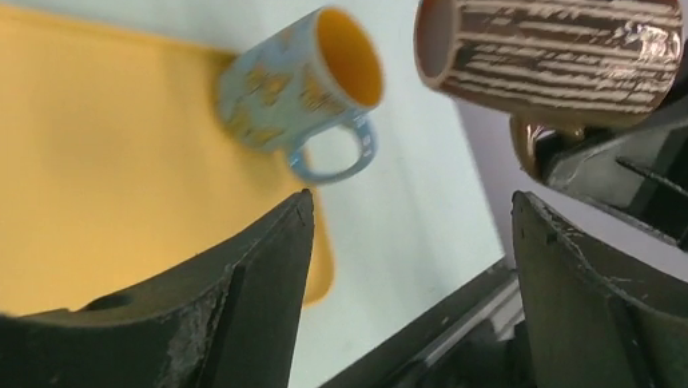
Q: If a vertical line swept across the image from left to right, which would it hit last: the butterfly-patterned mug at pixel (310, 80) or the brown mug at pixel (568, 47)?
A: the brown mug
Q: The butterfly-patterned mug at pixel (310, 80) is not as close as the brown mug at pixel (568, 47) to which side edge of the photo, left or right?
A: right
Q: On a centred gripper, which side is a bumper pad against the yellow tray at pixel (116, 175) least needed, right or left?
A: right
